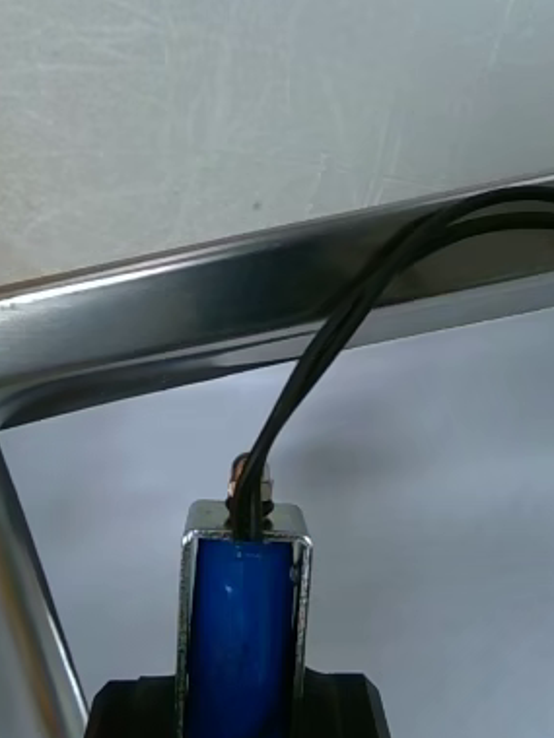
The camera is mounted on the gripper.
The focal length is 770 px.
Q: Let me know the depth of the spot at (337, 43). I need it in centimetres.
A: 11.5 centimetres.
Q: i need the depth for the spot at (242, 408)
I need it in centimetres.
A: Roughly 12.7 centimetres from the viewpoint.
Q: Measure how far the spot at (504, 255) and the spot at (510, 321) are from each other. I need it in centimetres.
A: My estimate is 3.3 centimetres.
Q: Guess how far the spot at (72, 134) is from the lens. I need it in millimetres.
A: I'd say 116 millimetres.
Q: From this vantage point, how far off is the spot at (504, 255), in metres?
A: Roughly 0.096 metres.
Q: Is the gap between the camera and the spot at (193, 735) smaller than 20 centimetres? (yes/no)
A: yes
